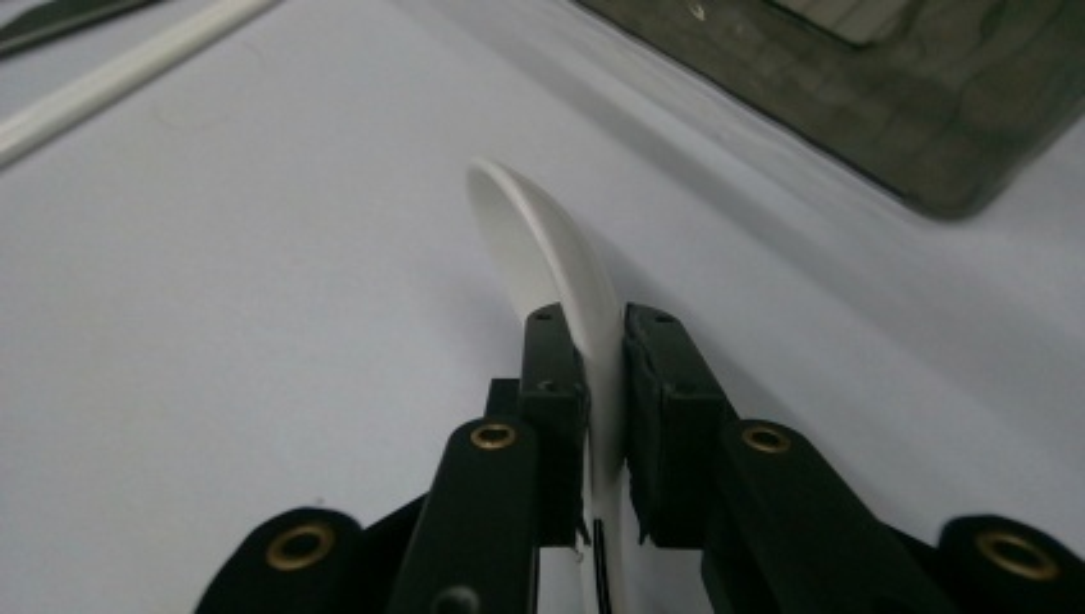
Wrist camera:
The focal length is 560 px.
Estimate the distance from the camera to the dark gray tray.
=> around 113 mm
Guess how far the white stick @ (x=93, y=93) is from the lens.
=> around 191 mm
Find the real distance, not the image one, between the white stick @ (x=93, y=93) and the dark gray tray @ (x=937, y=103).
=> around 251 mm
